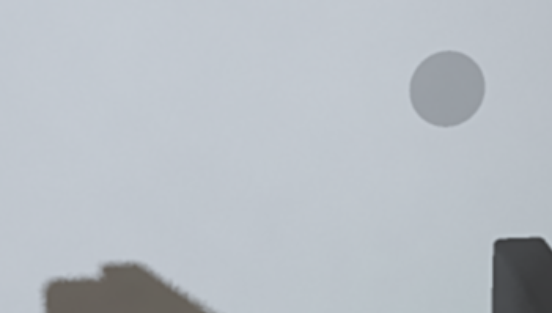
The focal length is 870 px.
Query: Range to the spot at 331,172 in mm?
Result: 134mm
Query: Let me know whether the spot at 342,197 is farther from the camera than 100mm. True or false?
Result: true
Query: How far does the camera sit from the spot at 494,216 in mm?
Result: 137mm
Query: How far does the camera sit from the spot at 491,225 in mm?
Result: 138mm
